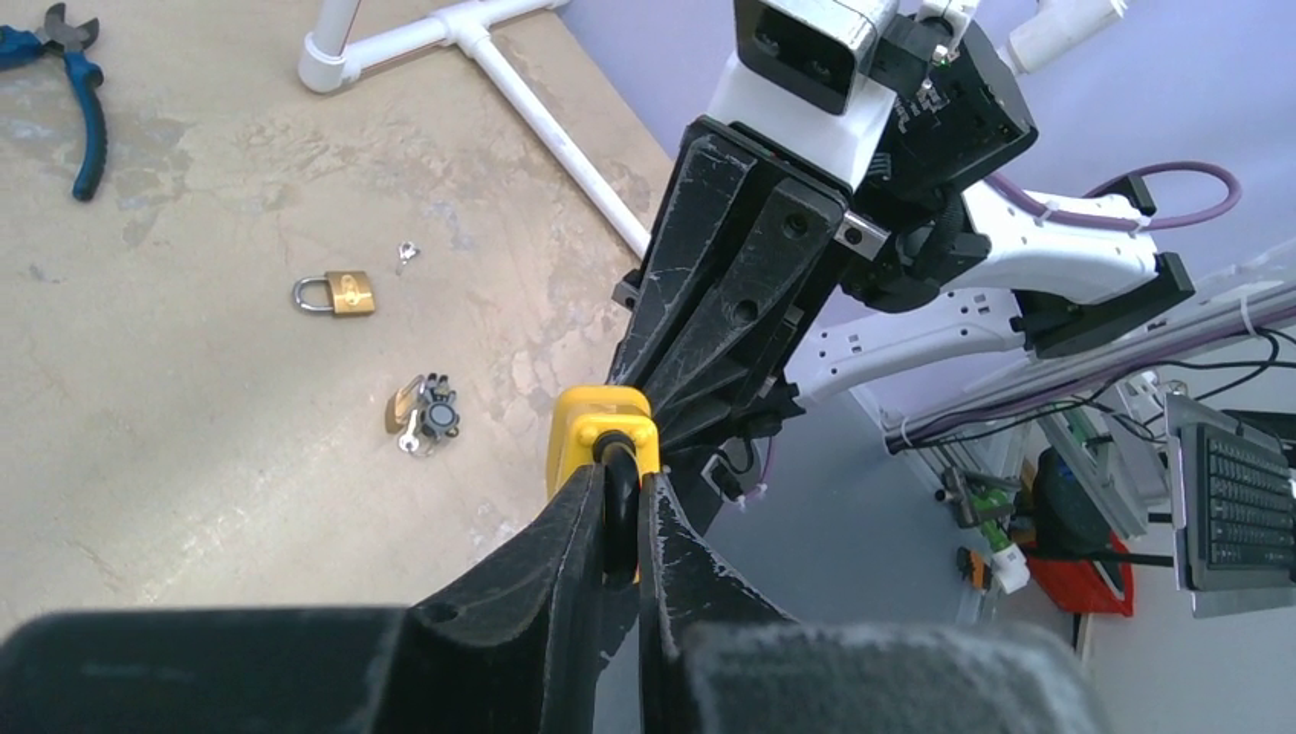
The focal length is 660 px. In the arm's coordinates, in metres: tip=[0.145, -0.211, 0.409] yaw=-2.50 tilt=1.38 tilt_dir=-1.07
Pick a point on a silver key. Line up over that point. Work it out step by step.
Silver key: pixel (407, 442)
Spot straight below the gripper: (293, 640)
Gap right in the image ≈ 0.048 m
Gap up in the image ≈ 0.150 m
Image right, in the arm's axes = (cos(yaw), sin(yaw)) = (cos(-2.50), sin(-2.50)) = (-0.801, -0.598)
Image up, in the arm's axes = (-sin(yaw), cos(yaw)) = (0.598, -0.801)
Move = gap right * image right + gap up * image up = 0.048 * (-0.801, -0.598) + 0.150 * (0.598, -0.801) = (0.051, -0.149) m
Goal = tip + move = (0.145, -0.211) + (0.051, -0.149) = (0.196, -0.360) m
Length of the move = sqrt(0.051^2 + (-0.149)^2) = 0.157 m
Lined up already (within 0.02 m)? 0.157 >= 0.02, so no
